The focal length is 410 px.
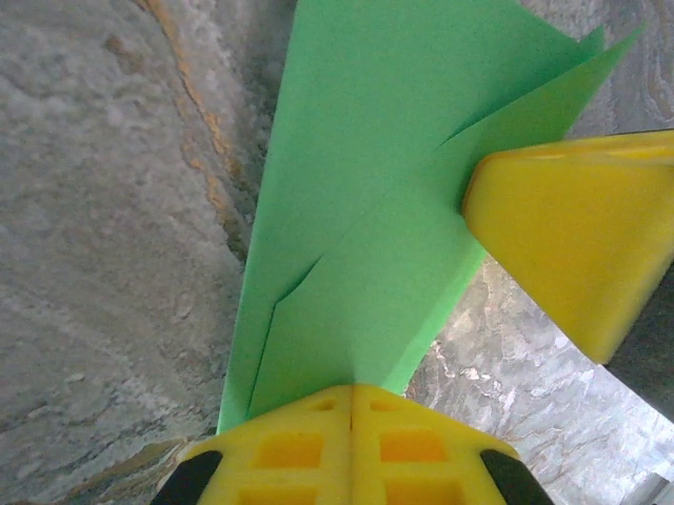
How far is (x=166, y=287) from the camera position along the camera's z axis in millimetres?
62

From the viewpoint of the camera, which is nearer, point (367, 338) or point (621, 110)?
point (367, 338)

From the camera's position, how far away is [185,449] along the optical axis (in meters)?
0.074

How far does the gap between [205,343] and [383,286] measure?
36 mm

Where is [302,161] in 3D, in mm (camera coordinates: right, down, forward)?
(-6, -14, 65)

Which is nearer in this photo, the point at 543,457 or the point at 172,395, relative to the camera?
the point at 172,395

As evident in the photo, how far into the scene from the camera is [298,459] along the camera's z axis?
0.071m

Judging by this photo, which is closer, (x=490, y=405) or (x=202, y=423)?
(x=202, y=423)

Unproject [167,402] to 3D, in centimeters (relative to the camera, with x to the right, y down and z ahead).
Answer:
(-2.9, 2.5, 6.8)

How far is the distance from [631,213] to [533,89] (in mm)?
41

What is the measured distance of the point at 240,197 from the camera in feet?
0.207

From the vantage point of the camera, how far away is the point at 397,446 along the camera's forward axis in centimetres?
7.1

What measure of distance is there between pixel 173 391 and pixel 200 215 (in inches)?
1.20

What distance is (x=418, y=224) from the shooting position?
8.3cm

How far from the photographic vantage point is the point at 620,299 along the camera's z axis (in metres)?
0.064

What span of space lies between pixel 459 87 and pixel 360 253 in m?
0.036

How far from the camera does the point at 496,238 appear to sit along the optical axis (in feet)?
0.267

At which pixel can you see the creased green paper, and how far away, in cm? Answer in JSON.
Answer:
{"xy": [358, 211], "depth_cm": 7.4}
